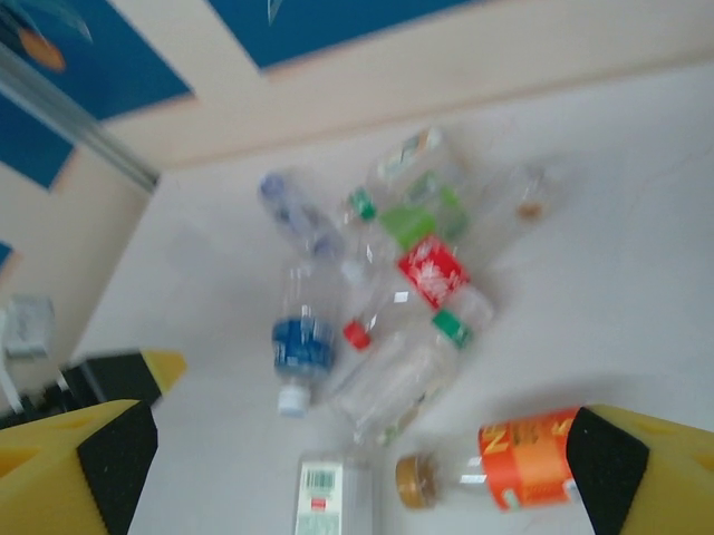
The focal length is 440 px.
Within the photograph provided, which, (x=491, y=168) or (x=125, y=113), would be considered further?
(x=125, y=113)

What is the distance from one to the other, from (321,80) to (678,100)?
396 mm

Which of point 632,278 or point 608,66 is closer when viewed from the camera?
point 632,278

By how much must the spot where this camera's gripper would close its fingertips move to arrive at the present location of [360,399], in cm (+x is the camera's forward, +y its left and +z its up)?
(27.7, -0.4, -7.8)

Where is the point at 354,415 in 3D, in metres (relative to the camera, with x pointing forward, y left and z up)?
(0.366, 0.000, -0.123)

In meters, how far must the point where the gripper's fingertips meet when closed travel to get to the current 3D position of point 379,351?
0.303

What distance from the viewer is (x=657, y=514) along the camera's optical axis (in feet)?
0.222

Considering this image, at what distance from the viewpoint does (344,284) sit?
1.658 feet

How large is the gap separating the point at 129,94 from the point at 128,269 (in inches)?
11.05

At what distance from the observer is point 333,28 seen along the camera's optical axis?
49.6cm

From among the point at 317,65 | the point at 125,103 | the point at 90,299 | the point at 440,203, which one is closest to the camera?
the point at 440,203

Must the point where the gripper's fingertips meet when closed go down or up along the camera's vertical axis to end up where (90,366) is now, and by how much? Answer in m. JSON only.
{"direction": "down", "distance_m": 0.029}

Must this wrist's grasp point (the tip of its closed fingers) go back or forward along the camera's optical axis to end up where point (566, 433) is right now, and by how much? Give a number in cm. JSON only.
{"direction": "forward", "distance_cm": 19.2}

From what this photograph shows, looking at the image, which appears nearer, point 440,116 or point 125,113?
point 440,116

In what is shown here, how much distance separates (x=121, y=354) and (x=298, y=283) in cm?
20.5

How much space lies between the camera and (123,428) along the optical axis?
8.3 centimetres

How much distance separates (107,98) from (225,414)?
0.542 metres

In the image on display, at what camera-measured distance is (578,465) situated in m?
0.091

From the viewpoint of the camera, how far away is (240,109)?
2.135 ft

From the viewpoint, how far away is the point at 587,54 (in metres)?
0.458

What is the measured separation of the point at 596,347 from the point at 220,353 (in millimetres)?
414

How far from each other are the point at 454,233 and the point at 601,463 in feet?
1.242

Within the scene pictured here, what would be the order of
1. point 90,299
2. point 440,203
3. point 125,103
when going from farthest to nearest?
point 90,299, point 125,103, point 440,203

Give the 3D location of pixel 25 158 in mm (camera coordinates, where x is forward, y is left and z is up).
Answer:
(694, 527, 174)

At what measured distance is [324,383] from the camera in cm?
45.6

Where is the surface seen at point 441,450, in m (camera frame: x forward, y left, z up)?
(0.373, -0.074, -0.157)

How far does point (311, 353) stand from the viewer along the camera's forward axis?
0.422m
